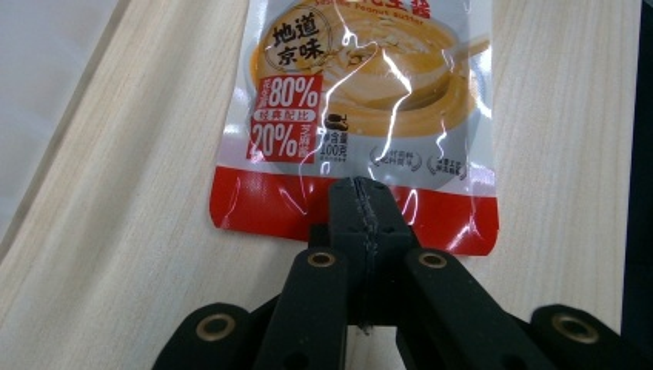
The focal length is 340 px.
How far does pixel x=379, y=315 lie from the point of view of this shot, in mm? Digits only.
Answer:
77
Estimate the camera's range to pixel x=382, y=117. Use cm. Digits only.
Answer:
10.8
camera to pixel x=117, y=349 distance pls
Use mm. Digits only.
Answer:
100
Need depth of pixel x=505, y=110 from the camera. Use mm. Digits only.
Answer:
129
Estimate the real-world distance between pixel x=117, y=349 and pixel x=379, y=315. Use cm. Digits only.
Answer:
8.1
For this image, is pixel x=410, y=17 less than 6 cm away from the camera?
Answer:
no
